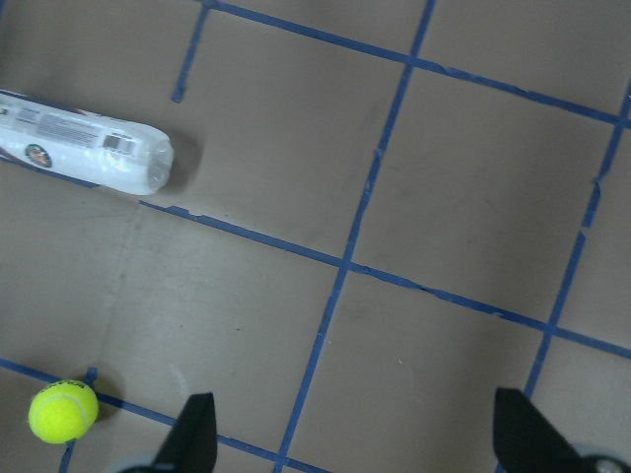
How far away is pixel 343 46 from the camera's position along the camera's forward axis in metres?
0.510

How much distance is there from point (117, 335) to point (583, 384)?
0.533m

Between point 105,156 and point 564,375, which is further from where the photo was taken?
point 564,375

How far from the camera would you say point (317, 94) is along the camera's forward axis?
20.22 inches

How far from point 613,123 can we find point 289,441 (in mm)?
506

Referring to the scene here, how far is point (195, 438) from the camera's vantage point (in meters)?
0.122

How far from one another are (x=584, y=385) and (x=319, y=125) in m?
0.412

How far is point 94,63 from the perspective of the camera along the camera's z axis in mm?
531

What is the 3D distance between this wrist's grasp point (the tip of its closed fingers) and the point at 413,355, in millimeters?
374

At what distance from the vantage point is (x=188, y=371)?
532mm

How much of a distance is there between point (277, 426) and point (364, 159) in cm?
32.2

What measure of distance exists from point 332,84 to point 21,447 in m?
0.573

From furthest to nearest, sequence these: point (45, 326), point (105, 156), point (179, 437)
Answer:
point (45, 326) > point (105, 156) > point (179, 437)

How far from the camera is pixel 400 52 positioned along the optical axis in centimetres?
50.6

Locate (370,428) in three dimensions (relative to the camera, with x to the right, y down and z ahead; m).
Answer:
(0.056, 0.222, 0.519)

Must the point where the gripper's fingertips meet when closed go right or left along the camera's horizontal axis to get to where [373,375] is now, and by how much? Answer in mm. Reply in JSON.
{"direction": "right", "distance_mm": 48}

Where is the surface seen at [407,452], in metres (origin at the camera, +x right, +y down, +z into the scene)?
(0.098, 0.249, 0.517)

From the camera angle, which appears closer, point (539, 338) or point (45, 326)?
point (539, 338)

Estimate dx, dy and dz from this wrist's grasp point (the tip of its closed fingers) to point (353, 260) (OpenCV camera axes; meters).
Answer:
(0.025, -0.029, 0.356)

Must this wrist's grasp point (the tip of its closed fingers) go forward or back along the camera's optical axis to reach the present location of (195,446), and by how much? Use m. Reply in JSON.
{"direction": "back", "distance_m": 0.037}

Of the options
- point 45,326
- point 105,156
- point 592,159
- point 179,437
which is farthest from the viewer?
point 45,326

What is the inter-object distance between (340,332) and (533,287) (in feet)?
0.721

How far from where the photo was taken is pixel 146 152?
18.18 inches

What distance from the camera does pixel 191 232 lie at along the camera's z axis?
0.529 meters

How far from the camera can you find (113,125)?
466mm

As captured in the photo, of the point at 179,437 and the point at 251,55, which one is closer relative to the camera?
the point at 179,437

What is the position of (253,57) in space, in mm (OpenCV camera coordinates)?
(-77, -200, 518)
